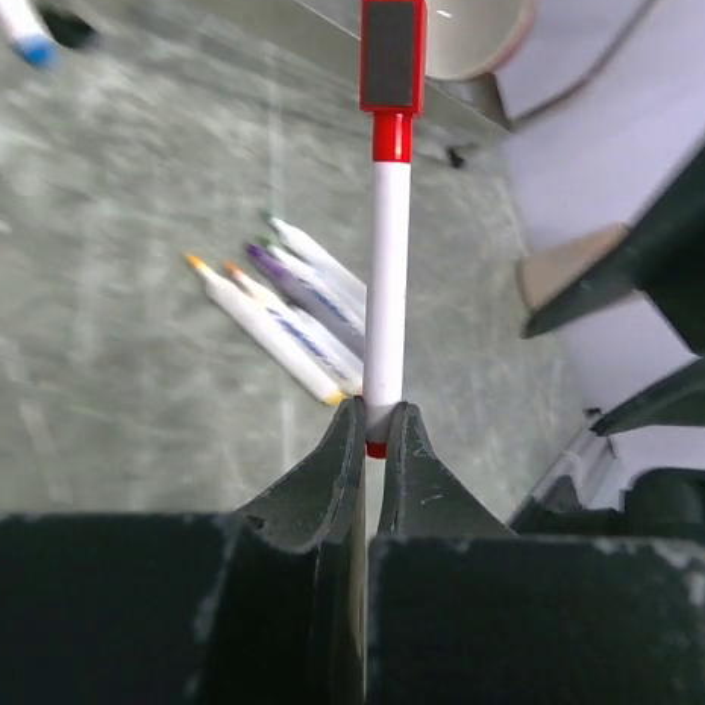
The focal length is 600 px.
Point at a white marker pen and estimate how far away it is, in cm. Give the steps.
Location: (29, 38)
Endpoints: (1, 28), (34, 8)
Size in pixels = √((34 - 1)² + (28 - 8)²) = 39 px
Physical size ≈ 1.5 cm
Depth = focal length × physical size / size in pixels = 600 × 1.5 / 39 = 23.1 cm
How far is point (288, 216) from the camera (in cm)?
34.9
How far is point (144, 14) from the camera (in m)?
0.297
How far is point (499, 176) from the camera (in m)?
0.681
